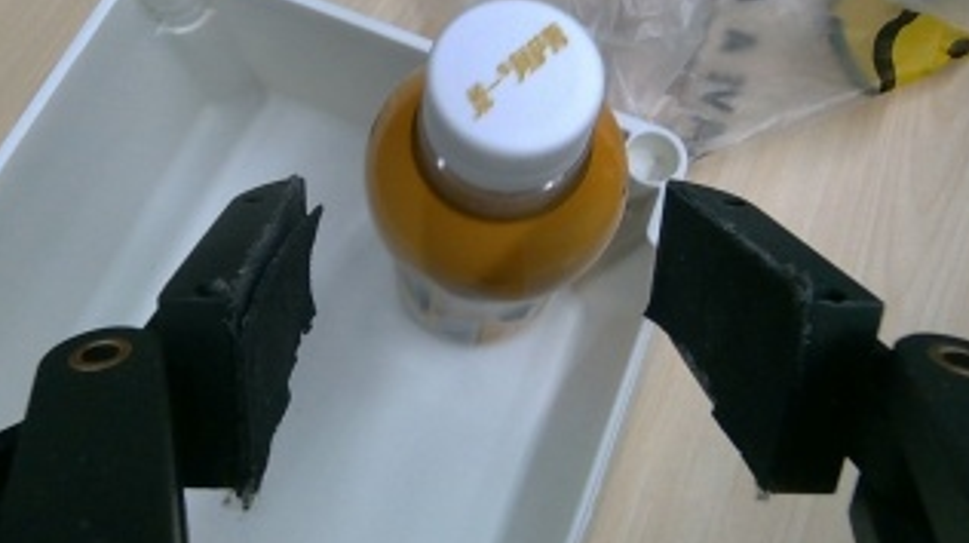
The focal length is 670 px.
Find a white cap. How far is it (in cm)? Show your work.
Pixel: (513, 96)
Opposite edges: (500, 188), (527, 2)
Span in pixels = √((527 - 500)² + (188 - 2)²) = 188 px
True span ≈ 3.1 cm
Depth = focal length × true span / span in pixels = 670 × 3.1 / 188 = 11.0 cm
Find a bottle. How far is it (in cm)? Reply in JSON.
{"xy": [495, 176], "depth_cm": 11.1}
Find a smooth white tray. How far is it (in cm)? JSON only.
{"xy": [222, 81], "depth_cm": 27.7}
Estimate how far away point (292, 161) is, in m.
0.28
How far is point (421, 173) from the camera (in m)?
0.13
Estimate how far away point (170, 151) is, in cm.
27.5
